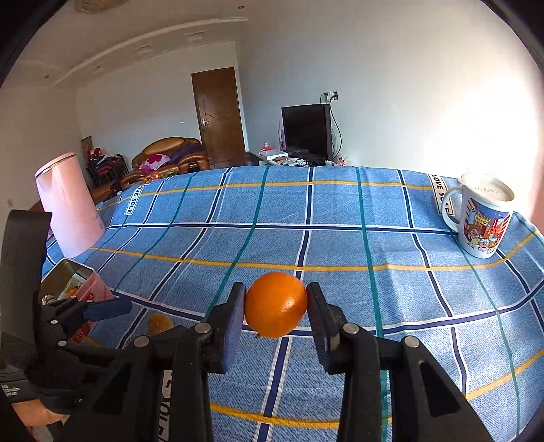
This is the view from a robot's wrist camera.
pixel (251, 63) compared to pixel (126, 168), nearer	pixel (251, 63)
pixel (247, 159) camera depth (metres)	4.17
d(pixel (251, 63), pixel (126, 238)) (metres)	3.60
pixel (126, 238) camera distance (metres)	0.33
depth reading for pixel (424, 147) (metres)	0.83
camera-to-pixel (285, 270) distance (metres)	0.23
